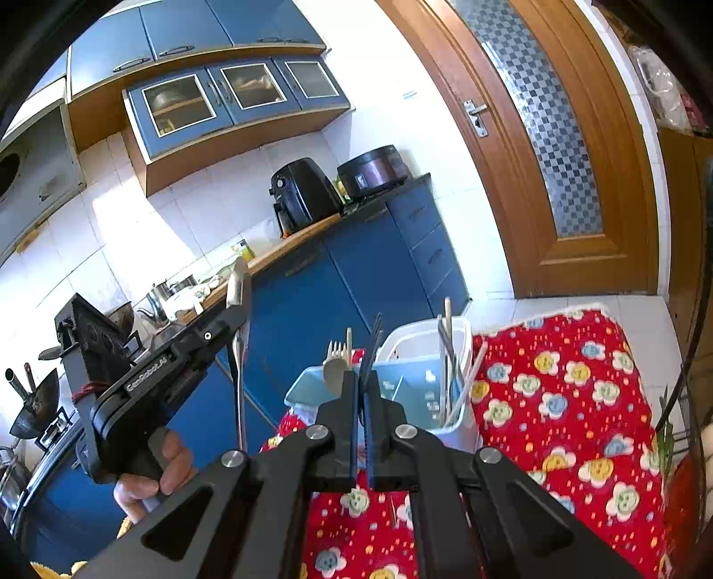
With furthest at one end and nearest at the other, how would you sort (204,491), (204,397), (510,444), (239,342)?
(204,397) > (510,444) > (239,342) > (204,491)

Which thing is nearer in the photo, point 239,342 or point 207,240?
point 239,342

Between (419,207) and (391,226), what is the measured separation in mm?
258

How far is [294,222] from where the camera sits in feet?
3.456

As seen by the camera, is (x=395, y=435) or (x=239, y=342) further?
(x=239, y=342)

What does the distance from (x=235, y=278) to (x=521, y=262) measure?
4.448ft

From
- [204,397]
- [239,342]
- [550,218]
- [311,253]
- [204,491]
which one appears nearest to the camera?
[204,491]

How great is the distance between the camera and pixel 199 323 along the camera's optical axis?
0.584 m

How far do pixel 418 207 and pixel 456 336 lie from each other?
1025mm

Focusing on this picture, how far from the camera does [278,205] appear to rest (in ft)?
3.332

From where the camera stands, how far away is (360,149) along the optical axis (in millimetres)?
1378

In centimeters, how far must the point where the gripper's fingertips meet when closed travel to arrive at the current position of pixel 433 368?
14.2

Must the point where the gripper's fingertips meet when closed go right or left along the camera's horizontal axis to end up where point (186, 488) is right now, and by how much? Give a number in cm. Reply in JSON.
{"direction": "left", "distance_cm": 4.7}

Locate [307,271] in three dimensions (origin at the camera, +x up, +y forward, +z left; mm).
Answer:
(116, 805, 149)

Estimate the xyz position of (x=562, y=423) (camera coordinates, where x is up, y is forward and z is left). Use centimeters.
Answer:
(-13.0, 22.7, -23.4)

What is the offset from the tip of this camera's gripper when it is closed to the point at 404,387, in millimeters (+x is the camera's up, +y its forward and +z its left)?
(-43, 138, -46)

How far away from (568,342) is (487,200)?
107.0 centimetres

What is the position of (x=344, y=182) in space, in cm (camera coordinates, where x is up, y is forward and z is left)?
(61.8, 123.2, 6.5)

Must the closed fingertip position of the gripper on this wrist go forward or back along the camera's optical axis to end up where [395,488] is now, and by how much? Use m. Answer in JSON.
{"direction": "back", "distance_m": 0.061}

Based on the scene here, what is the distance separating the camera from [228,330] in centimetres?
19.4

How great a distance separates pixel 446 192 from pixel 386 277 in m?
0.622

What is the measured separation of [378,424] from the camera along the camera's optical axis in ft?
0.282

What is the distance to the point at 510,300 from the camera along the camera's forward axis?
135.1cm

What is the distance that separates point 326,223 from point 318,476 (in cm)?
84.3

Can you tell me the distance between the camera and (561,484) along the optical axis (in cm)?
16.1

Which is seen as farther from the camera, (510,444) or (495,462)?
(510,444)

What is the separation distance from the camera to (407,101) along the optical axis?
1.041 meters
